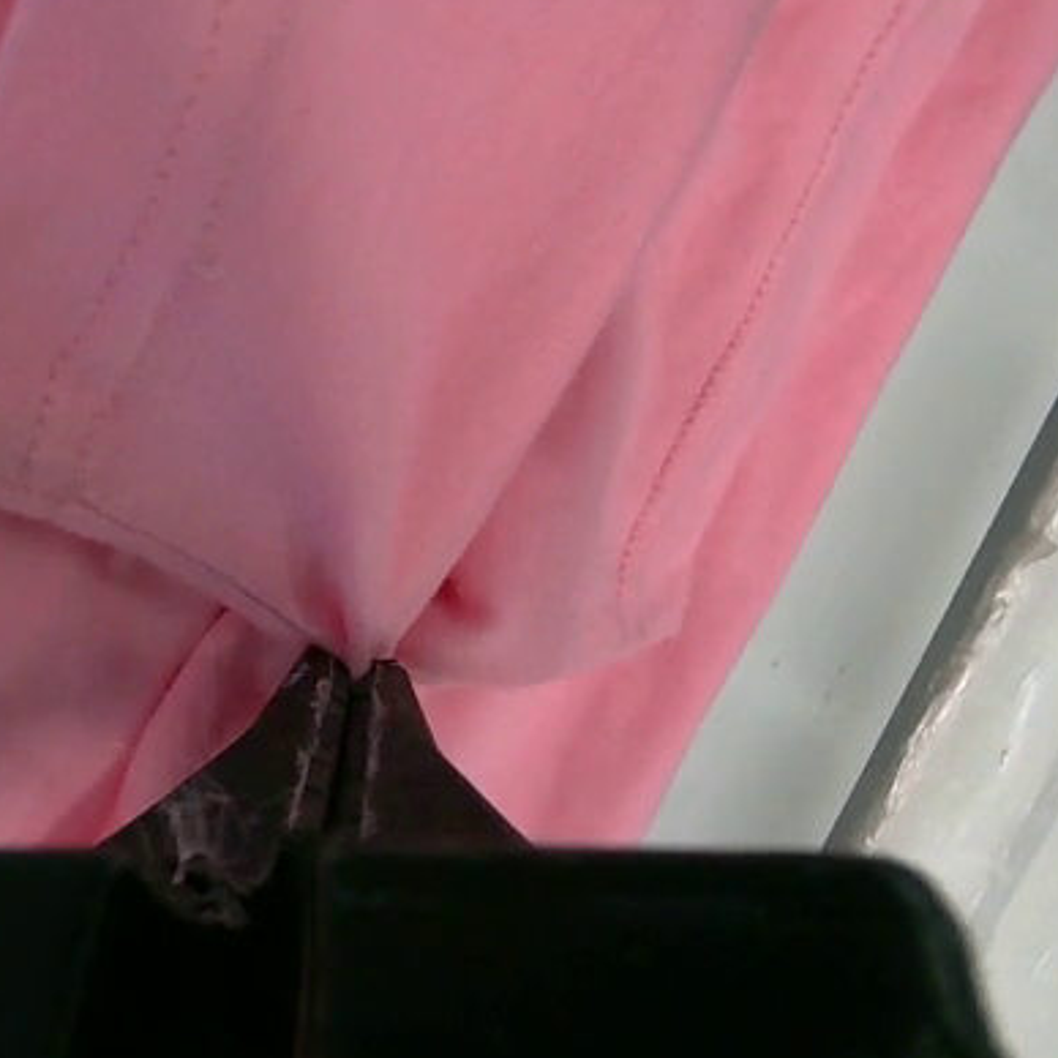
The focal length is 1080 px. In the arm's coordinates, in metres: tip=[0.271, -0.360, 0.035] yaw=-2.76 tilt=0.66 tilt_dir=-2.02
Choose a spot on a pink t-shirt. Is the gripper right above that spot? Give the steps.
Pink t-shirt: at (344, 306)
Going straight down, the gripper lands at: (315, 643)
Offset right in the picture ≈ -0.004 m
Offset up in the picture ≈ 0.053 m
Picture right, in the arm's axes = (cos(yaw), sin(yaw)) = (cos(-2.76), sin(-2.76)) = (-0.928, -0.372)
Picture up, in the arm's axes = (-sin(yaw), cos(yaw)) = (0.372, -0.928)
Move = offset right · picture right + offset up · picture up = -0.004 · (-0.928, -0.372) + 0.053 · (0.372, -0.928) = (0.023, -0.048) m
Goal = tip + move = (0.271, -0.360) + (0.023, -0.048) = (0.294, -0.408) m
Length of the move = √(0.023² + (-0.048)²) = 0.053 m
Lined up (within 0.02 m)? 0.053 ≥ 0.02, so no
